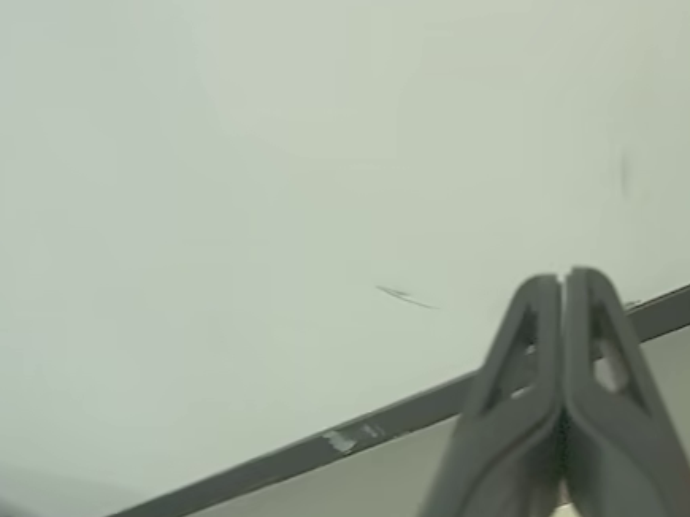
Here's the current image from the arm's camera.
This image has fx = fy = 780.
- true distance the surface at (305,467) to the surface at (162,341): 9.4 in
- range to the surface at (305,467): 39.5 in
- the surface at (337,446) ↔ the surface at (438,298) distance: 11.1 in
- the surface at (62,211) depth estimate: 32.0 in
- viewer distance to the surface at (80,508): 46.9 in
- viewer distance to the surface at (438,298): 30.7 in
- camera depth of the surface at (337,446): 38.1 in
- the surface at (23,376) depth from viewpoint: 39.6 in
